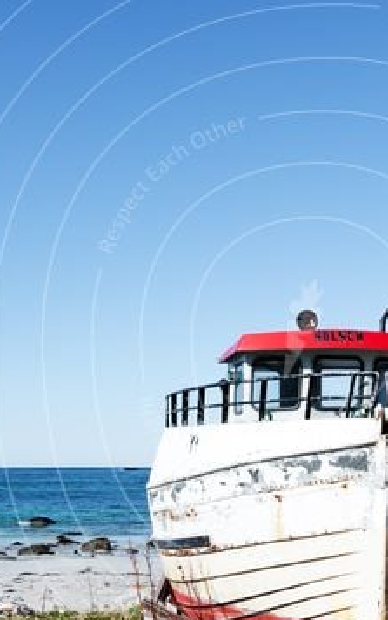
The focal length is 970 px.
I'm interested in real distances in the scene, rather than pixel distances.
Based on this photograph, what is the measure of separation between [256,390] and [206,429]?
935 millimetres

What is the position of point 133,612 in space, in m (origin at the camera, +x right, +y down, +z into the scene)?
(-1.18, 5.90, 18.82)

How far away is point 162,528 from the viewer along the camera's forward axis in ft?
45.4

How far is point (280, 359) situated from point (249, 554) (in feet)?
9.00

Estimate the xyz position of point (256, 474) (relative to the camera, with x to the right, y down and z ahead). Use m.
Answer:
(0.73, 1.93, 11.20)

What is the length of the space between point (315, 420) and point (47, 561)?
3211 centimetres

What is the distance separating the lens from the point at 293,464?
10.7 meters

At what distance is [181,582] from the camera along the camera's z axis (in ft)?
44.8

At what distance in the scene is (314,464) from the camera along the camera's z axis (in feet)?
34.4

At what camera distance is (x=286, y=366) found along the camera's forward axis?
1287 centimetres

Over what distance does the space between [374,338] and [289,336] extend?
1.11 metres

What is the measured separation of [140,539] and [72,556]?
41.3 feet

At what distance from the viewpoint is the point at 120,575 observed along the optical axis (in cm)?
3352

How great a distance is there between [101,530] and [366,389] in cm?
5001

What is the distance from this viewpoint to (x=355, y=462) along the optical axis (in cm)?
1013

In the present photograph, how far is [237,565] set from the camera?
11645 millimetres

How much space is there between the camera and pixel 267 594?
11297 mm

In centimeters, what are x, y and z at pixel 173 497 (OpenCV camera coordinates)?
(-28, 257, 1323)
